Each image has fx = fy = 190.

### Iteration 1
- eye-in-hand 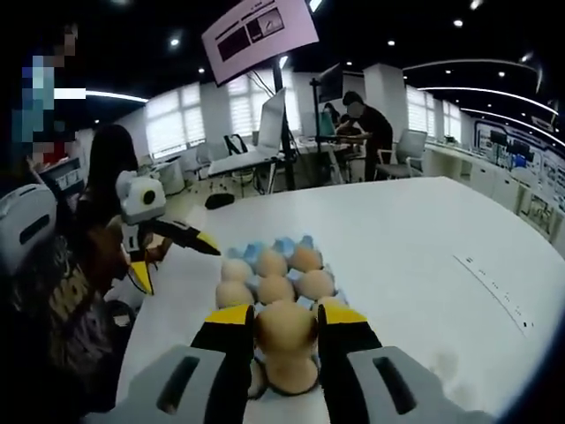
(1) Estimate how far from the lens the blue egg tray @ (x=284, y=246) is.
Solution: Around 292 millimeters
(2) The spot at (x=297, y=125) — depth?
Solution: Around 3922 millimeters

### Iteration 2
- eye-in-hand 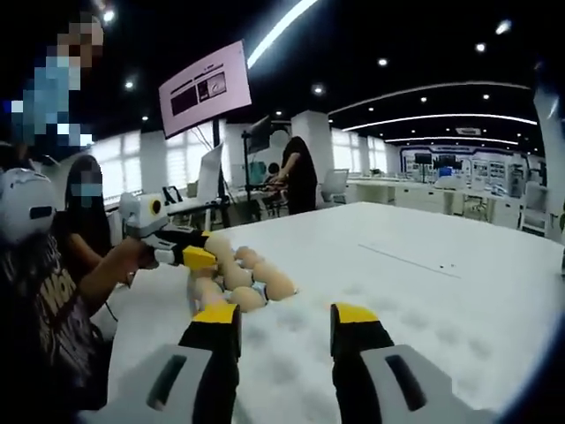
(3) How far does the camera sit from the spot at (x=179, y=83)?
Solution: Around 672 millimeters
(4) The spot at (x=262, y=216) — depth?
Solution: Around 2471 millimeters

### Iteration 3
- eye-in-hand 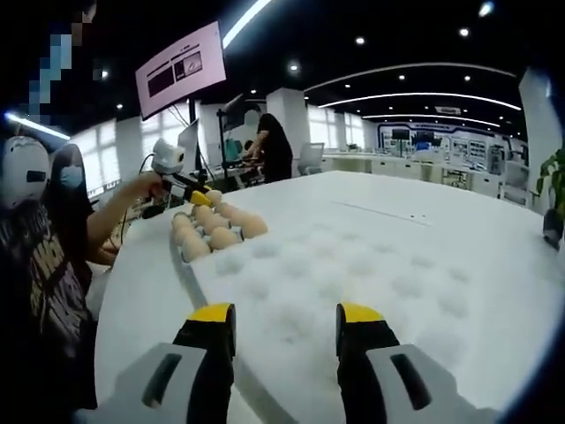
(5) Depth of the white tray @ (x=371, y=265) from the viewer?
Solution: Around 187 millimeters
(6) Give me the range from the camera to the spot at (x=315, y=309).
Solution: Around 140 millimeters
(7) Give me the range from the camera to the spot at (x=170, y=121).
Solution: Around 3366 millimeters
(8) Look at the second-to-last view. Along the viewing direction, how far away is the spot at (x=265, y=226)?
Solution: Around 740 millimeters
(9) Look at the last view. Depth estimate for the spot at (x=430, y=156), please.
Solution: Around 2012 millimeters
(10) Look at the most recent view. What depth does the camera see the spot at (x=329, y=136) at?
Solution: Around 5519 millimeters
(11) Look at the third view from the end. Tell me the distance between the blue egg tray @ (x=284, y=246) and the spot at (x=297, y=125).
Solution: Around 4240 millimeters
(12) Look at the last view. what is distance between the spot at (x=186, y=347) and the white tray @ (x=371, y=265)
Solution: Around 190 millimeters
